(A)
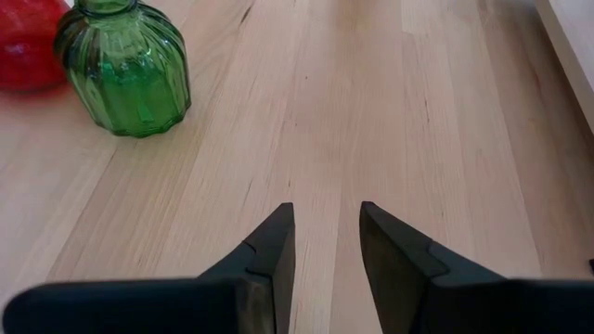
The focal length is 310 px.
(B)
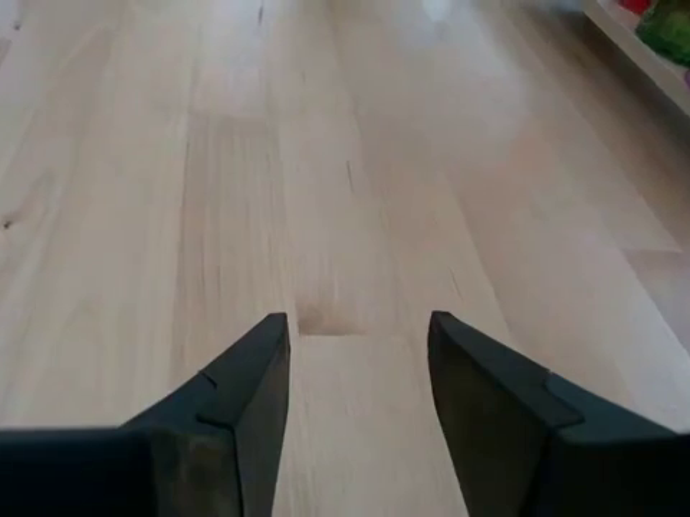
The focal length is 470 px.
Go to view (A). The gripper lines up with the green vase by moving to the left.
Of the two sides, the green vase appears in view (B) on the right.
